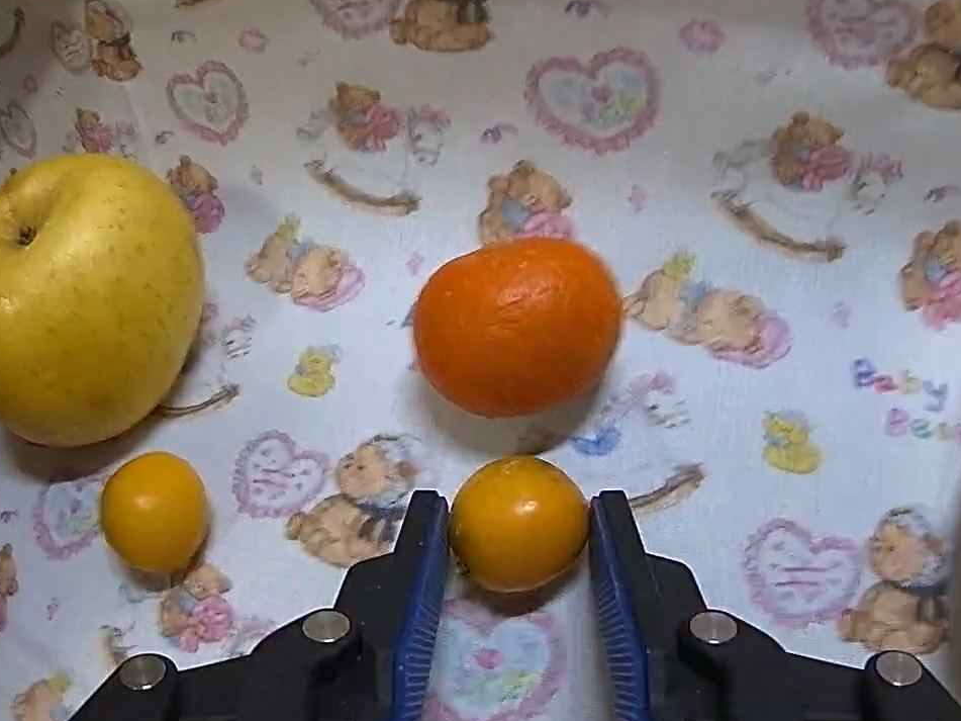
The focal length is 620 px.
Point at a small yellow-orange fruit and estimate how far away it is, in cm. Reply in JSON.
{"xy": [519, 524], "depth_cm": 11.4}
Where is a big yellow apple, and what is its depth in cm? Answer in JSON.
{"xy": [75, 299], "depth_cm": 12.4}
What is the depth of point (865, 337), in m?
0.162
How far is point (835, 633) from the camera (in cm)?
11.3
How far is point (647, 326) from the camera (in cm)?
17.4
